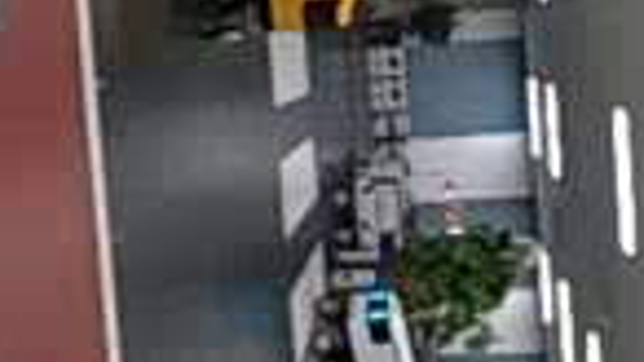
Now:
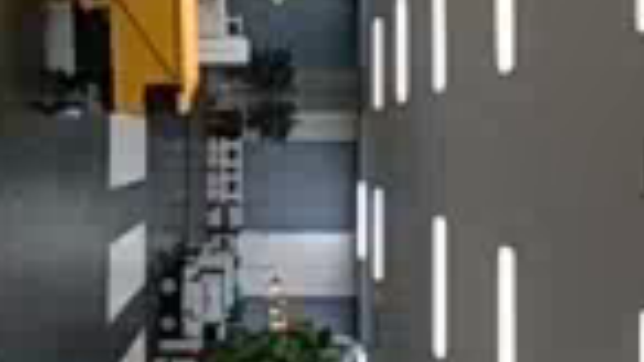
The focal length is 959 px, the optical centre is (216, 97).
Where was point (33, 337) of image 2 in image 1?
[215, 258]
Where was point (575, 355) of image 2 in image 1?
out of view
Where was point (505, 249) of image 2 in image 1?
out of view
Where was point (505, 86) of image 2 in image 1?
out of view
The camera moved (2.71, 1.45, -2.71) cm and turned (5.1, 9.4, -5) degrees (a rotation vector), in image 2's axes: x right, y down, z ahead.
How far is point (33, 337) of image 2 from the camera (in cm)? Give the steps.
Match in image 1: (215, 258)
Lens distortion: small
Corrected for the turn = (215, 258) rotated by (-5.1, -9.4, 5) degrees = (36, 343)
Disparity in y = 343 − 337 = 6 px, too small to triangulate
Estimated depth ≈ 465.8 cm
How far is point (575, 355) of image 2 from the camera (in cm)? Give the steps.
Match in image 1: out of view, so can't triangulate
Estimated depth ≈ 496.1 cm
